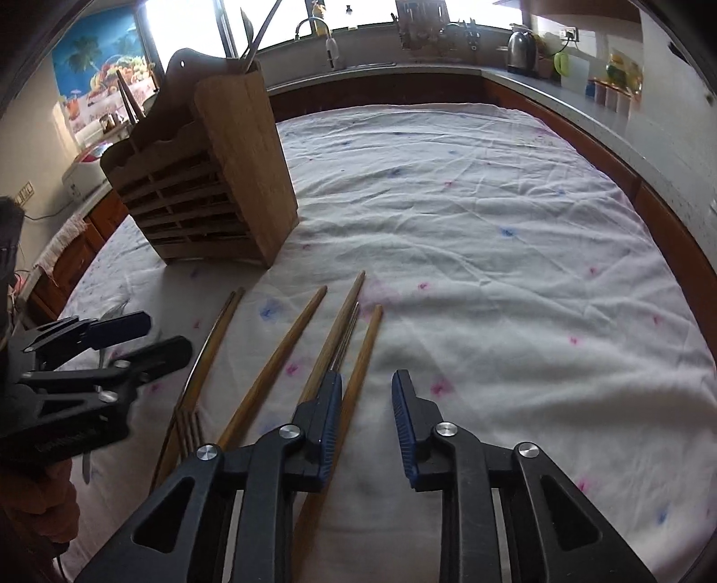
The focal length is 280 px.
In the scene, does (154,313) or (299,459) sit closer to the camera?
(299,459)

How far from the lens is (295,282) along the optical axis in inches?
6.97

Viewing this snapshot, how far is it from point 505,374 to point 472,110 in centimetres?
44.5

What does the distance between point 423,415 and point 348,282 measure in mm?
102

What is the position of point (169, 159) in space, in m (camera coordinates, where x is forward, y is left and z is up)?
(0.124, 0.124, 0.094)

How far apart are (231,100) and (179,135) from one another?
1.42 inches

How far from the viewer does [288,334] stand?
15.0 centimetres

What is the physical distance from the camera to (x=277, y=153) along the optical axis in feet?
0.562

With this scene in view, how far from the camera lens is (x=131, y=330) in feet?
0.462

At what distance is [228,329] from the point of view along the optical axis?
161mm

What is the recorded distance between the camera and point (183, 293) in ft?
0.626

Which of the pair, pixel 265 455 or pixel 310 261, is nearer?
pixel 265 455

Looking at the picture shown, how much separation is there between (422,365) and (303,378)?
6.0 cm

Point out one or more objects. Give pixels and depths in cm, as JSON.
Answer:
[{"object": "outermost chopstick", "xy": [359, 385], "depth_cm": 12.8}]

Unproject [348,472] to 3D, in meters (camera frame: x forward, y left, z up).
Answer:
(0.104, 0.007, -0.071)

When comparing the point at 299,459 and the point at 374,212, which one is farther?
the point at 374,212

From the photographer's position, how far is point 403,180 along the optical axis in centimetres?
23.6

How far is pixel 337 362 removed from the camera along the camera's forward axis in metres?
0.137
